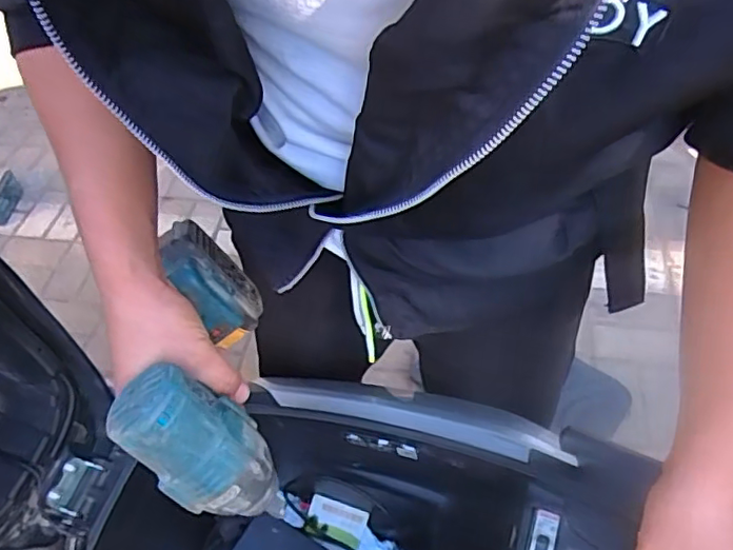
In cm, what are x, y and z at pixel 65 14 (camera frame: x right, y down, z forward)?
(-12.3, -10.7, 24.9)

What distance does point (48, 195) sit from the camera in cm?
175.7

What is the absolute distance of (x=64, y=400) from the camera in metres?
0.664

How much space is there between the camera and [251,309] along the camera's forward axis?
55.5cm

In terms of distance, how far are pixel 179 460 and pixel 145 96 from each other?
212 millimetres

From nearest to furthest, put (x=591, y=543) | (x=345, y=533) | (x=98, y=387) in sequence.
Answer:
(x=591, y=543) < (x=98, y=387) < (x=345, y=533)

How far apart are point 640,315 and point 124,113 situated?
132.8cm

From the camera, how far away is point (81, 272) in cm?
159.6

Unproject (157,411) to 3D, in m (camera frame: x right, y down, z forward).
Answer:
(-0.122, 0.080, 0.356)

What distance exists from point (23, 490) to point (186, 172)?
497mm

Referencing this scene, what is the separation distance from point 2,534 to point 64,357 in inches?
7.24

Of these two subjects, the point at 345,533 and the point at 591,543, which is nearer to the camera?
the point at 591,543

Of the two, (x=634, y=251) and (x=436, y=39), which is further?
(x=634, y=251)

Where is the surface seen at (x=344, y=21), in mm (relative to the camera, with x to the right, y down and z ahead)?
(-10, -113, 272)

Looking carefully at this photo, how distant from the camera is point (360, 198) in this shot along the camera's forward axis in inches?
13.96

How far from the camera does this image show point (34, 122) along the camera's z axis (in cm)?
194.2

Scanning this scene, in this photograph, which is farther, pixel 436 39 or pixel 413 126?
pixel 413 126

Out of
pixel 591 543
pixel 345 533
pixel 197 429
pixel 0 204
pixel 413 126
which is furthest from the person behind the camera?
pixel 0 204

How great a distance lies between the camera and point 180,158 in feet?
1.003

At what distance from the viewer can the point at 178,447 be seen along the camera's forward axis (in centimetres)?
36.3

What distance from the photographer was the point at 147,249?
16.36 inches

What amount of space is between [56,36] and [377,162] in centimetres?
15.4

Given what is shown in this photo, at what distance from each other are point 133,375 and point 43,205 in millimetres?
1559
